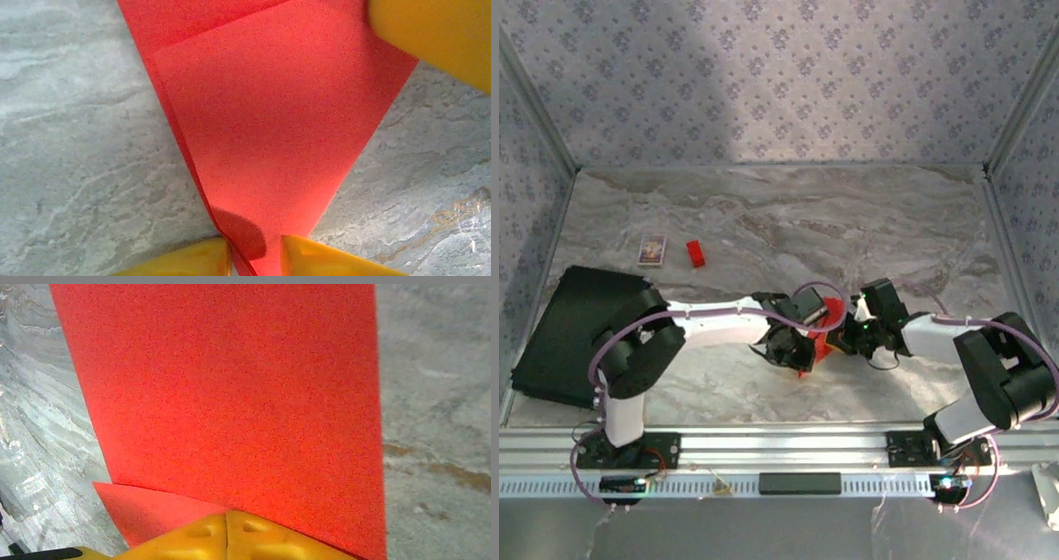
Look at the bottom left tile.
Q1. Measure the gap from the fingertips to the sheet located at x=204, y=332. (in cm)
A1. 5 cm

